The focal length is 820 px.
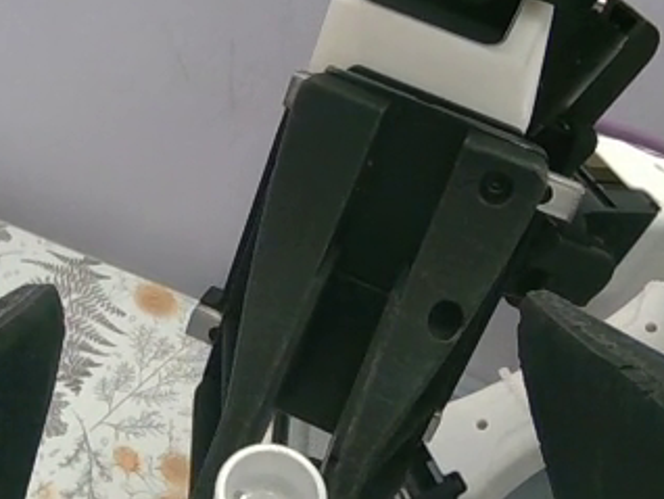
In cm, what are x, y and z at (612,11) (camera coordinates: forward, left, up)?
(26.1, -9.0, 7.6)

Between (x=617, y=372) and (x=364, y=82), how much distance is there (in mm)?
114

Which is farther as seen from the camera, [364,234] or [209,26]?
[209,26]

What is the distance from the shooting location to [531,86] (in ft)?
0.69

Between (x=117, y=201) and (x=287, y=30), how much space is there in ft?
0.74

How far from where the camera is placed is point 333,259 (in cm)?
19.9

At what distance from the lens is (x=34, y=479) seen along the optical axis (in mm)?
546

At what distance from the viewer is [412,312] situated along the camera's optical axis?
0.19 m

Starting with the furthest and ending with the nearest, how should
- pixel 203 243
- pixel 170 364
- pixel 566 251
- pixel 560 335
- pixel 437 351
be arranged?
pixel 203 243 → pixel 170 364 → pixel 566 251 → pixel 437 351 → pixel 560 335

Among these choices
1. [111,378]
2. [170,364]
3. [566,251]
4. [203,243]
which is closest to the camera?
[566,251]

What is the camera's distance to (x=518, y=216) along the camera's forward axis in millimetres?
191

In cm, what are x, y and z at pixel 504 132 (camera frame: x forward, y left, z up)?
(20.3, -4.2, 2.9)

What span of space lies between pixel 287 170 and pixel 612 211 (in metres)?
0.18

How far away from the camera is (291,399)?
197 millimetres

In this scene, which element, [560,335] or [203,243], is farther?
[203,243]

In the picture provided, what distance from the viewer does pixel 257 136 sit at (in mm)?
702

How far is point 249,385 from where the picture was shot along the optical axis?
0.608 ft

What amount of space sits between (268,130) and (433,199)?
511 mm

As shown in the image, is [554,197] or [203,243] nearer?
[554,197]

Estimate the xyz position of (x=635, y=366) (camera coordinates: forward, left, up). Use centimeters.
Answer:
(10.5, -3.8, -1.4)

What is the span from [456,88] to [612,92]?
109 mm

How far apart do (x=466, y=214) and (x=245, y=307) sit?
0.183 ft

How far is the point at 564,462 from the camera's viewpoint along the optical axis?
12.6 centimetres
